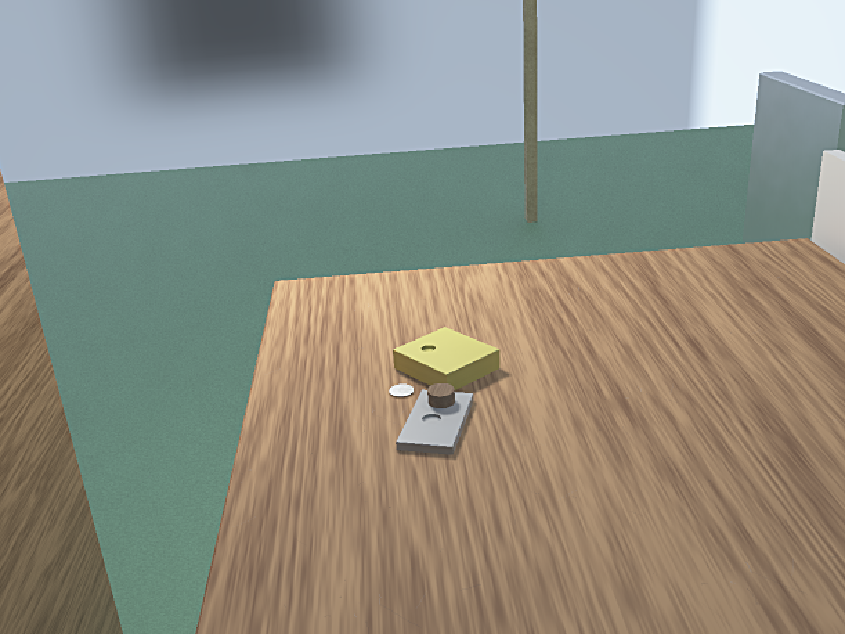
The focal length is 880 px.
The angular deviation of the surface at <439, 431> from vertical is 89 degrees.
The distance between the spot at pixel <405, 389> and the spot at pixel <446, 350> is 2.4 inches.
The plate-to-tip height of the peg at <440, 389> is 0.5 inches.
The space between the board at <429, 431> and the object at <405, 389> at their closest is 0.4 inches.
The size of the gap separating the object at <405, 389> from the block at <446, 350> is 0.6 inches.
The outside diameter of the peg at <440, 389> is 1.0 inches.
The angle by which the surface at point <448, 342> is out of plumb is 90 degrees.
